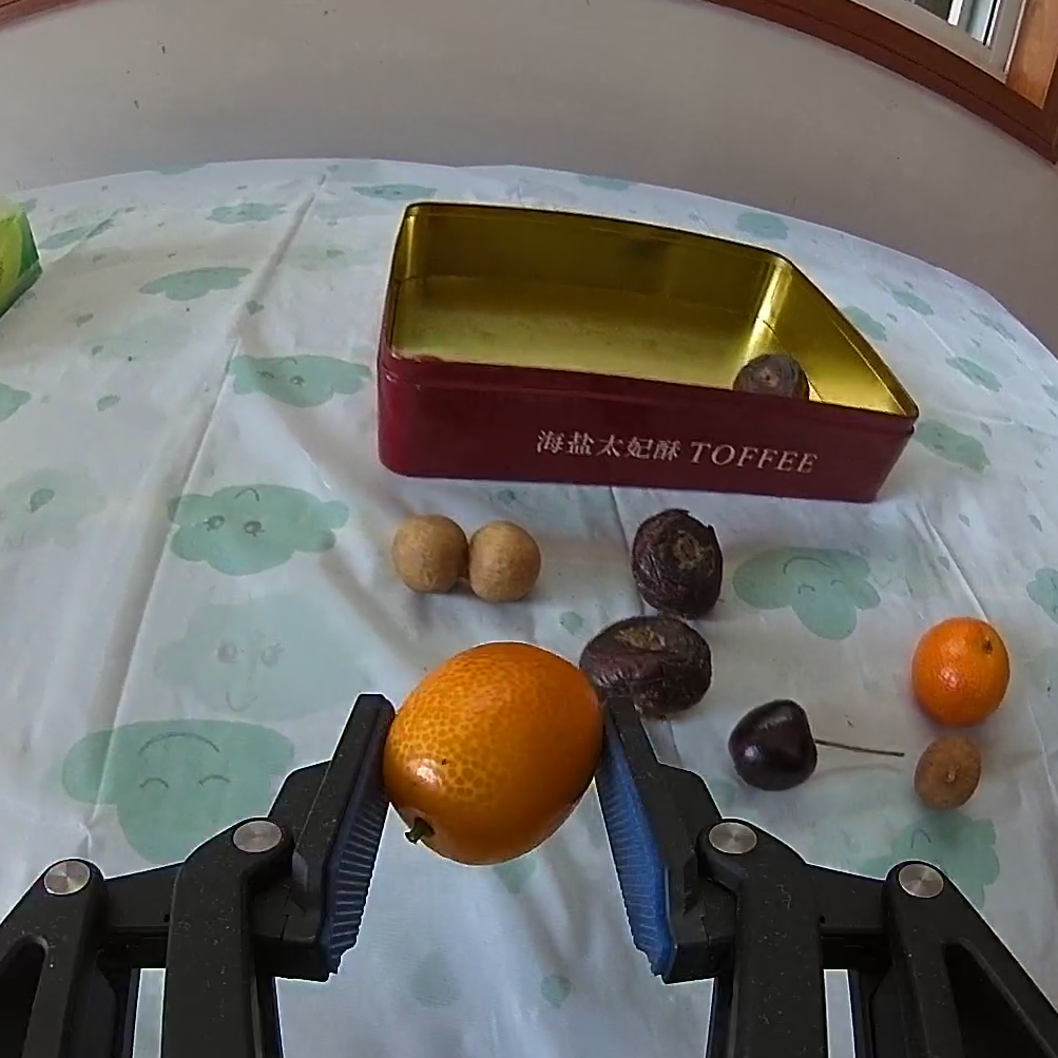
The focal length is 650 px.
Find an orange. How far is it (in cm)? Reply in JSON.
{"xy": [491, 751], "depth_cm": 9.7}
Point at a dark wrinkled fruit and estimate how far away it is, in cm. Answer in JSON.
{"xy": [655, 660], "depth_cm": 17.1}
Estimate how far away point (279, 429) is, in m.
0.257
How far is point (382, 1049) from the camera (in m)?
0.118
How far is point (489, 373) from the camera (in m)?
0.218
